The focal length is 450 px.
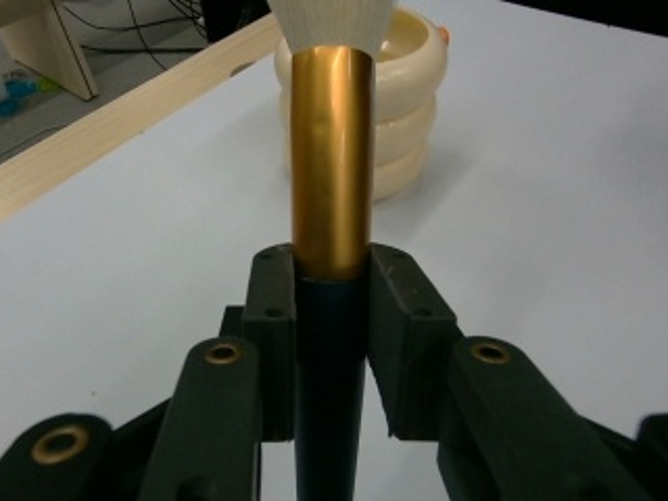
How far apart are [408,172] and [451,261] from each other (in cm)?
6.7

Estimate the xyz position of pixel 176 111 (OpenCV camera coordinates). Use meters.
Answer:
(-0.141, -0.124, 0.393)

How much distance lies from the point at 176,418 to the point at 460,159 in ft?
1.092

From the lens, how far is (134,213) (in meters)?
0.312

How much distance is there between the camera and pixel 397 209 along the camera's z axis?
0.317m

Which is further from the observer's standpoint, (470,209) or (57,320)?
(470,209)

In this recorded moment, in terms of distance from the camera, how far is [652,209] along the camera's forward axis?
0.322 meters

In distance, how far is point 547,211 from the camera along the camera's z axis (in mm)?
319

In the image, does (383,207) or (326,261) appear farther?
(383,207)

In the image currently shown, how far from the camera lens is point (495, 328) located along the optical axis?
260mm

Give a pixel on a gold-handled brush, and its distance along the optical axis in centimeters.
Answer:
(330, 157), 8.5 centimeters

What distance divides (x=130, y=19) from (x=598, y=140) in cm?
222.3

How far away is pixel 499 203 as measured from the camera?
324 millimetres

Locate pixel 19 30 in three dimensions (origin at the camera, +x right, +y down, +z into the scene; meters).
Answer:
(-1.179, -0.829, 1.588)

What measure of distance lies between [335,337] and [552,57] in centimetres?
45.8

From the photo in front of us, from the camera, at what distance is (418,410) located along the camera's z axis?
7.6cm

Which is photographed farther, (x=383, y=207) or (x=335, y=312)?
(x=383, y=207)

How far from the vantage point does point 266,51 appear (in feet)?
1.658
